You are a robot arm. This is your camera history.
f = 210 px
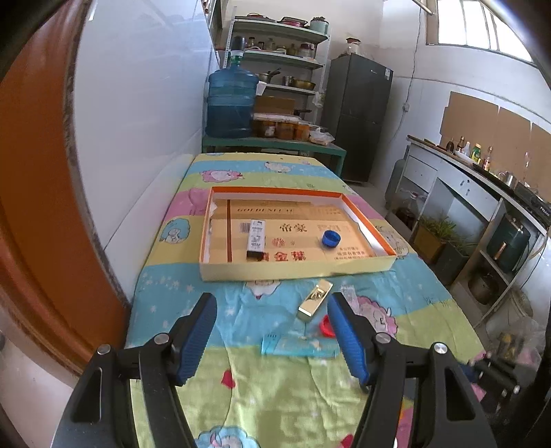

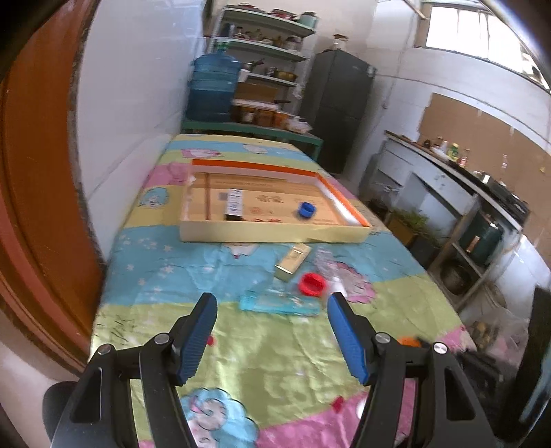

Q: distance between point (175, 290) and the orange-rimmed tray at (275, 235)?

~0.148 m.

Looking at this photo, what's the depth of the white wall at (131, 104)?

~0.213 m.

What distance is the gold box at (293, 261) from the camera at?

~0.251 m.

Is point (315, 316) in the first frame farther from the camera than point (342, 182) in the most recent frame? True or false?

False.

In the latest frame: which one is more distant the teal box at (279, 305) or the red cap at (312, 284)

The red cap.

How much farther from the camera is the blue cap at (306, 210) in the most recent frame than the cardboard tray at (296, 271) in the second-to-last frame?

0.104 m.

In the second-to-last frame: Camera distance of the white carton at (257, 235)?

~0.328 m.

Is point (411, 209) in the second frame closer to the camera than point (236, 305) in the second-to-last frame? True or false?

False.

